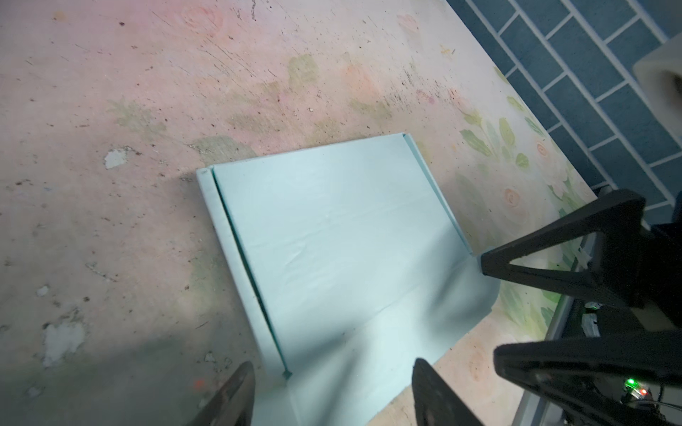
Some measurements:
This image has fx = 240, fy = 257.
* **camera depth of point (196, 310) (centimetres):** 13.5
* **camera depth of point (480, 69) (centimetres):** 38.1
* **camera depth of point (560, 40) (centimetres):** 39.2
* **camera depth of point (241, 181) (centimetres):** 12.6
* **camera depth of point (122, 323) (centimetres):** 12.2
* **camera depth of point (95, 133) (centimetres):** 14.6
